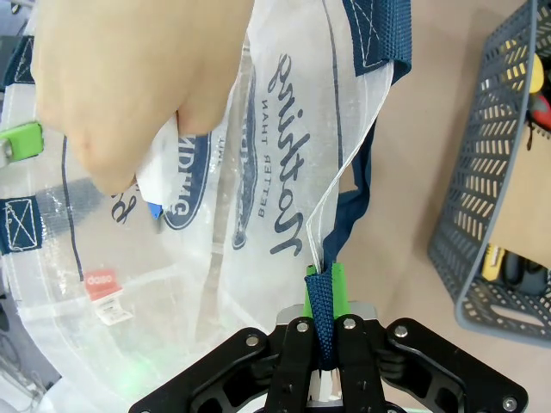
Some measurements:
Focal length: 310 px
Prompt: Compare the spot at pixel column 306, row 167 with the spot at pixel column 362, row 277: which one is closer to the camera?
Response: spot at pixel column 306, row 167

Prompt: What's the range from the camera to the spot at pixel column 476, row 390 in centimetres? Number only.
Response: 6.2

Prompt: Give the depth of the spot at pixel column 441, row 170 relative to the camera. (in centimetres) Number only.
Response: 30.3

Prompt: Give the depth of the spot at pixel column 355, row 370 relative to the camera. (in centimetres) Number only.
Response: 7.7

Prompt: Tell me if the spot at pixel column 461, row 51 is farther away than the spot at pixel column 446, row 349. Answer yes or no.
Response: Yes

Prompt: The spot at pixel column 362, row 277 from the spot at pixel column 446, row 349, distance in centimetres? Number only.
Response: 26.0

